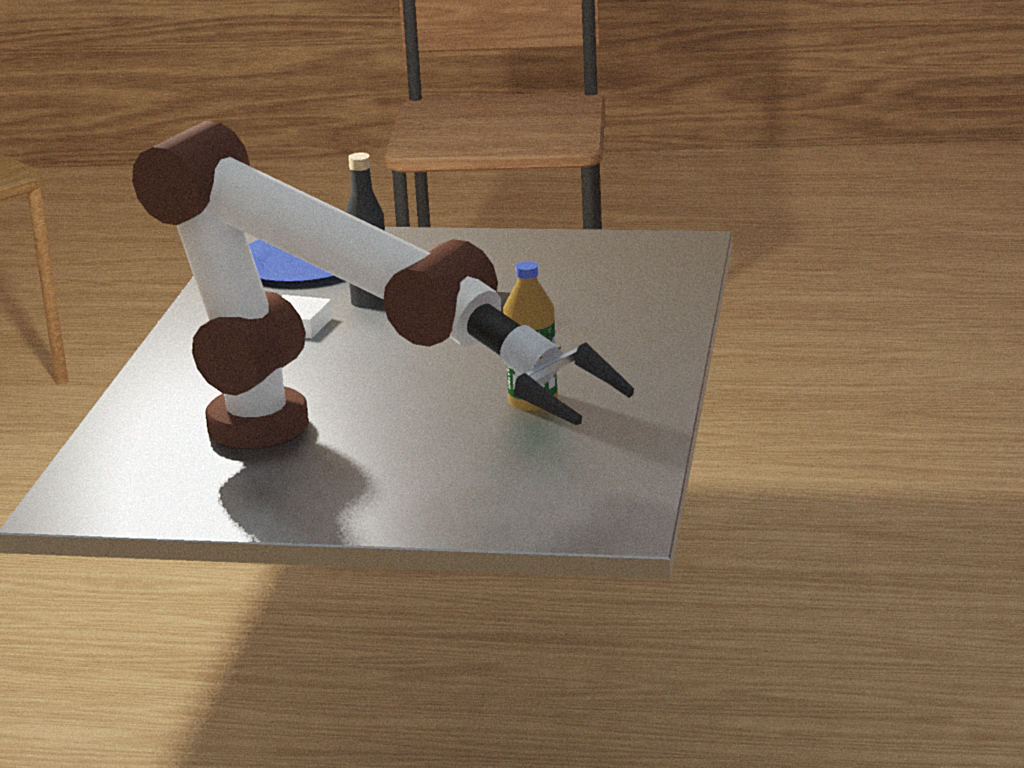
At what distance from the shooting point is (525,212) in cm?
538.7

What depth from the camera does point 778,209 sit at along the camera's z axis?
5.32 metres

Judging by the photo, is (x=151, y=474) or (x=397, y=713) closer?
(x=151, y=474)

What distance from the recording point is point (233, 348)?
111.31 inches

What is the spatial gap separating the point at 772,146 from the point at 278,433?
310.8 cm

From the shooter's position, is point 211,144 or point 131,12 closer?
point 211,144

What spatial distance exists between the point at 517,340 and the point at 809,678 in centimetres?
100.3

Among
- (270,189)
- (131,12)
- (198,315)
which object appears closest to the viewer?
(270,189)

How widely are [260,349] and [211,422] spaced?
136 mm

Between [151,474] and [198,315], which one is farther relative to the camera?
[198,315]

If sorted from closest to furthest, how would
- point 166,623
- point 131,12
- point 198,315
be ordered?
1. point 198,315
2. point 166,623
3. point 131,12

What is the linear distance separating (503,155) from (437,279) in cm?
167.6

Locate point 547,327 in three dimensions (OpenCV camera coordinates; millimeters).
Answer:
(47, -75, 2907)

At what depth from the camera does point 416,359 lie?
10.234 feet

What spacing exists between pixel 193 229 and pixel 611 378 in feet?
1.89

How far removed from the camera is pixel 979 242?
5.06 m

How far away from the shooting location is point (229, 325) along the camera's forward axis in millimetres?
2815

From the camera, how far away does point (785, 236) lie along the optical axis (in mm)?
5156

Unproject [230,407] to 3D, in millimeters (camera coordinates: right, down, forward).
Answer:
(-373, 31, 2898)

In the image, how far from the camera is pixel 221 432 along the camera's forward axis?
288.1 cm

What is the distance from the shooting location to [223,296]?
282.8 centimetres

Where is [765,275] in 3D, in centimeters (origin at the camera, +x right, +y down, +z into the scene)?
(57.2, -24.5, 494.2)

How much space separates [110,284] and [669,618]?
6.540ft
